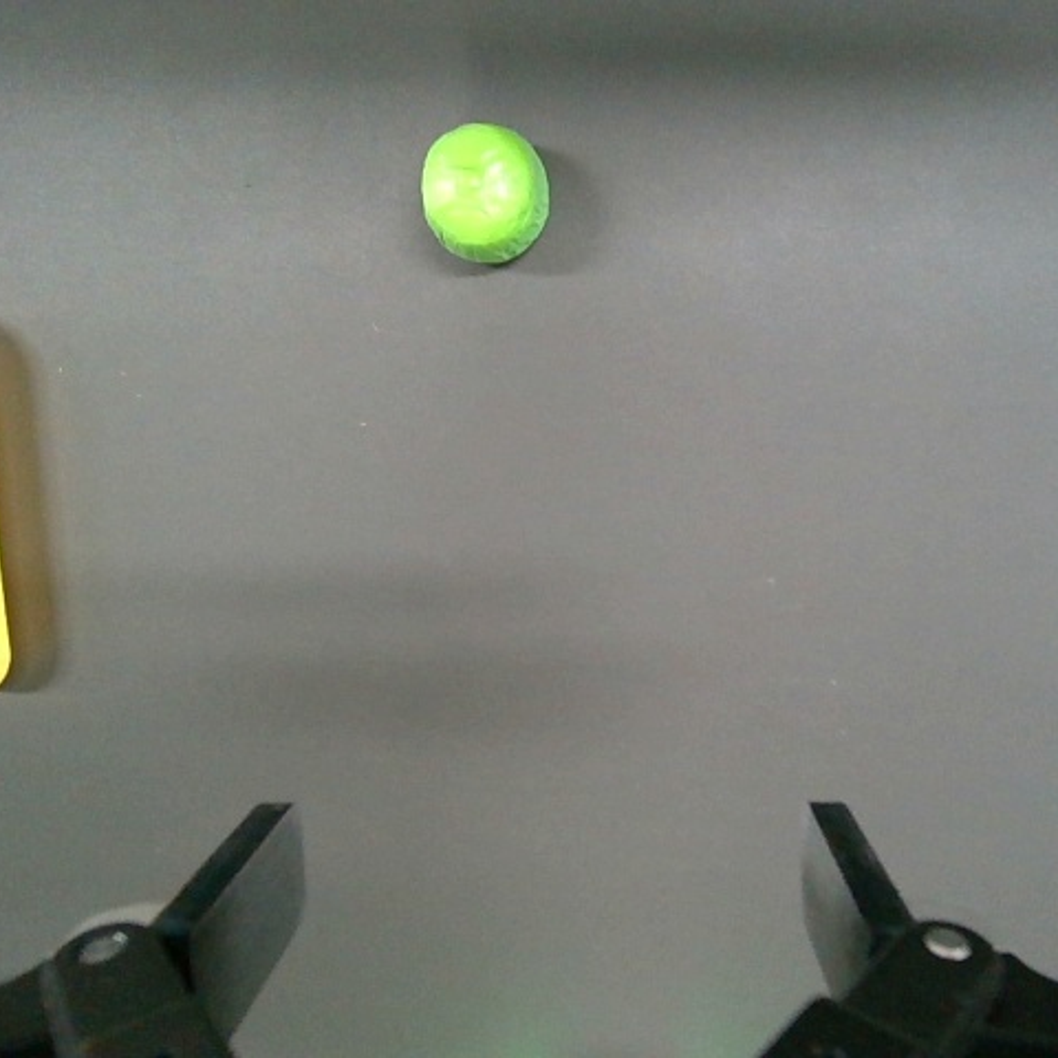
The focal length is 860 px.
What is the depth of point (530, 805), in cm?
62.0
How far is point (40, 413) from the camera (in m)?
0.572
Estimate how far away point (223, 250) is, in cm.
54.4
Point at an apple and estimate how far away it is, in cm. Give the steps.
Pixel: (481, 195)
Endpoints: (484, 124), (484, 263)
Apparent span = 263 - 124 = 139 px
Actual span: about 7.4 cm
Distance from the camera = focal length * actual span / apparent span = 860 * 7.4 / 139 = 45.8 cm
